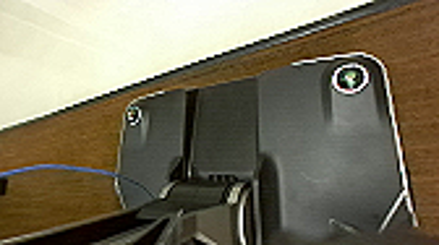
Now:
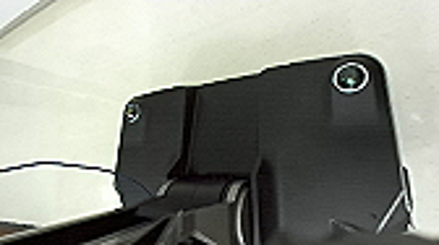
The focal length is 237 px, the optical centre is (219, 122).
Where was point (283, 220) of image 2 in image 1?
[285, 220]
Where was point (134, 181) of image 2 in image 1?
[137, 183]
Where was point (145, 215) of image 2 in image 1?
[147, 217]
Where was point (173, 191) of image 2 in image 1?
[175, 193]
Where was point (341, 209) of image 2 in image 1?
[342, 210]
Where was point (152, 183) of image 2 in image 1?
[155, 186]
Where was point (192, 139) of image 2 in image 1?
[193, 141]
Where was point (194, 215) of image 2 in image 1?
[196, 216]
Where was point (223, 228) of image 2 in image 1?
[225, 228]
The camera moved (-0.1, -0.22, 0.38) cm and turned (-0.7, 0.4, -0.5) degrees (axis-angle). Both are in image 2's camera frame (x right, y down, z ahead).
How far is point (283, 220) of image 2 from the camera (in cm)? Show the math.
Match in image 1: (285, 220)
Lens distortion: small
Without the rotation = (285, 220) rotated by (0.7, -0.4, 0.5) degrees = (282, 217)
Disparity in y = 217 - 220 = -3 px, too small to triangulate
Depth by eye ≈ 42.1 cm
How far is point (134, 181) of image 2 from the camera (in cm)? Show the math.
Match in image 1: (137, 183)
Lens distortion: small
Without the rotation = (137, 183) rotated by (0.7, -0.4, 0.5) degrees = (135, 179)
Disparity in y = 179 - 181 = -2 px, too small to triangulate
Depth by eye ≈ 61.6 cm
